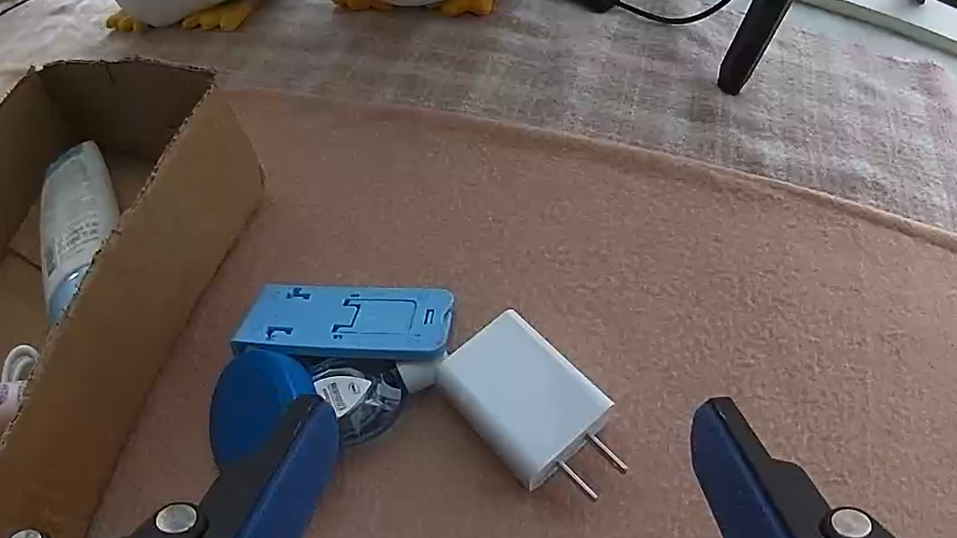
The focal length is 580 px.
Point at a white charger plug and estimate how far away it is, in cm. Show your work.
Position in the image: (529, 412)
Edge pixels: (493, 451), (583, 374)
Size in pixels = √((583 − 493)² + (451 − 374)²) = 118 px
True size ≈ 3.5 cm
Distance from the camera = focal length × true size ÷ size in pixels = 580 × 3.5 ÷ 118 = 17.2 cm
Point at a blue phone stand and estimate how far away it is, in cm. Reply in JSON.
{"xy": [347, 321], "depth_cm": 19.2}
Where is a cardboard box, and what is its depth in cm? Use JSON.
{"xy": [162, 255], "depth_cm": 17.9}
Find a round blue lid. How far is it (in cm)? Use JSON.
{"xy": [253, 415], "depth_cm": 16.4}
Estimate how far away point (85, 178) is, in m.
0.216
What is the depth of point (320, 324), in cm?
19.1
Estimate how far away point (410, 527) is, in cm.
16.6
